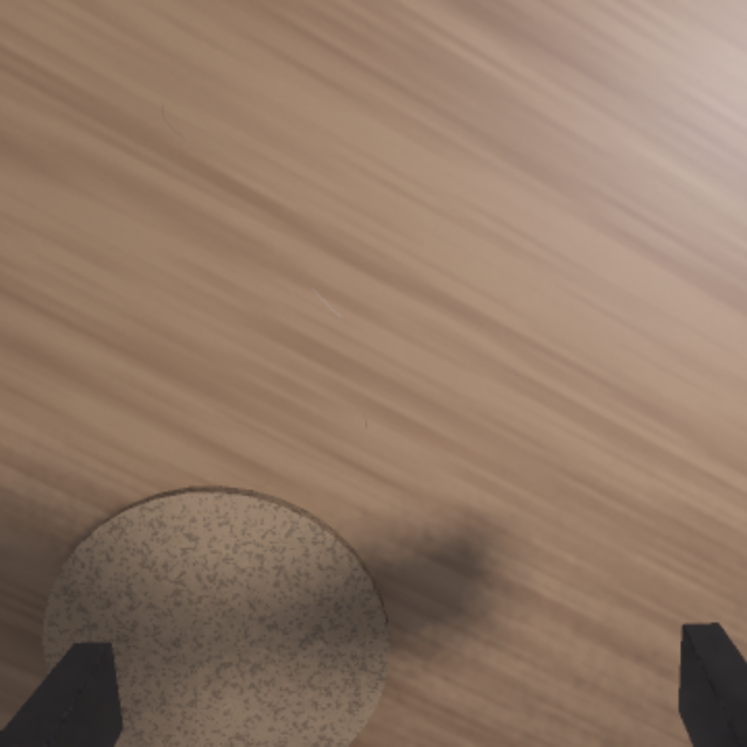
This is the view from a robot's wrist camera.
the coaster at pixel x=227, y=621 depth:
0.25 metres.
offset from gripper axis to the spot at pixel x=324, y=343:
Left 0.02 metres and up 0.05 metres.
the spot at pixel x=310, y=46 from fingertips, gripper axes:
Left 0.02 metres, up 0.12 metres and forward 0.07 metres.
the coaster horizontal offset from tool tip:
Left 0.05 metres.
